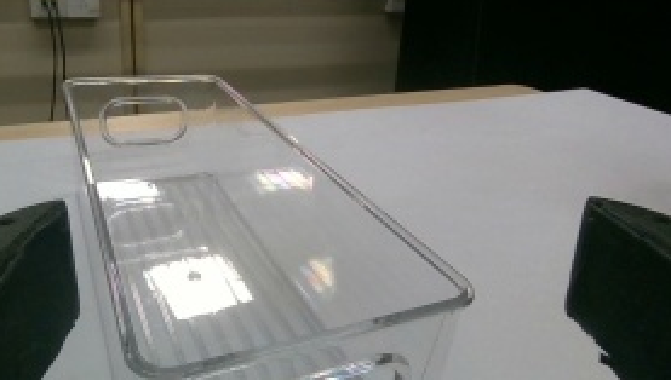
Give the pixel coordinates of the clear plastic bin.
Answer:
(241, 284)

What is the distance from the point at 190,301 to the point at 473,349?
13.3cm

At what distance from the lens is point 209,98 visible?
33.9 centimetres

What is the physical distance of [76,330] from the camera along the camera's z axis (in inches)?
8.82

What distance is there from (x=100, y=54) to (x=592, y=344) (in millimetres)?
1449

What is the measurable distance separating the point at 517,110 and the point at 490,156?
6.54 inches

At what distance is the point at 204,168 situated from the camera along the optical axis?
35.9 cm

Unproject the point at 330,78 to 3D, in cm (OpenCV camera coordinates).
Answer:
(-2.3, -40.6, 192.7)

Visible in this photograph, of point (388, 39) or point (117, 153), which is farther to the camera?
point (388, 39)

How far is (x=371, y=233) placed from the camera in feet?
0.647

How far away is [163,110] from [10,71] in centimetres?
120.7

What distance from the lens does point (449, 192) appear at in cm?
39.6

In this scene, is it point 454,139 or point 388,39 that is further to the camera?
point 388,39

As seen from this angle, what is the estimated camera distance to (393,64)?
2.063 m

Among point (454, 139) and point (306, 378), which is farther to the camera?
point (454, 139)

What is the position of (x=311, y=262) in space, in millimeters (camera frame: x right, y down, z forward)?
(-12, 34, 247)

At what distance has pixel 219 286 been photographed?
0.856ft

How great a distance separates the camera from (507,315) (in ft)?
0.894
